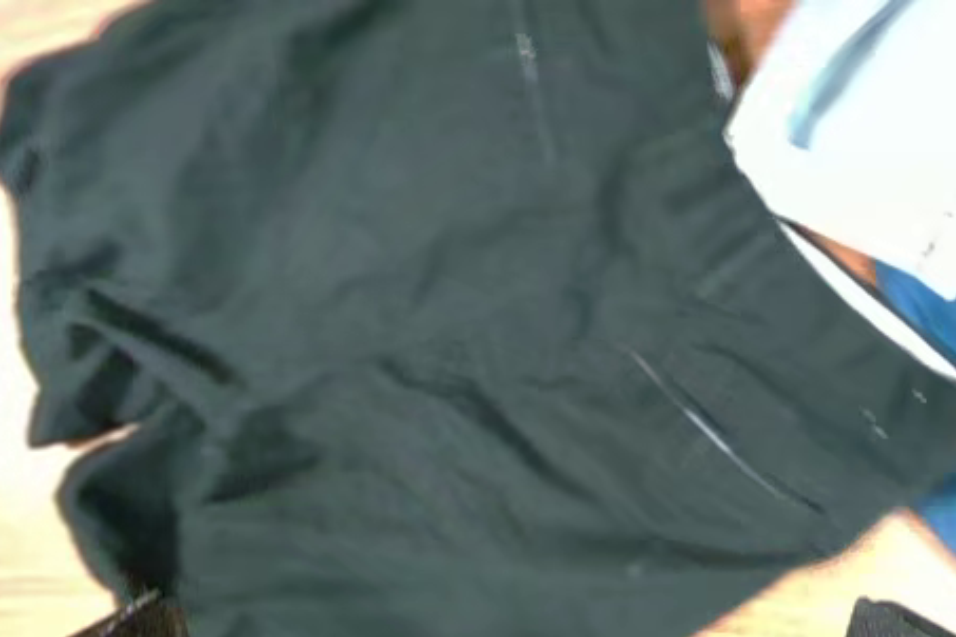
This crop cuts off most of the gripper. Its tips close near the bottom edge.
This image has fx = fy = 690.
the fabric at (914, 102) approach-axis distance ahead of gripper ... 0.261m
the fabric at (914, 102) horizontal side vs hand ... right
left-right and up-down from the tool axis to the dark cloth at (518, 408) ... left by 0.009m; down by 0.103m
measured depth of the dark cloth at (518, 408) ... 0.383m
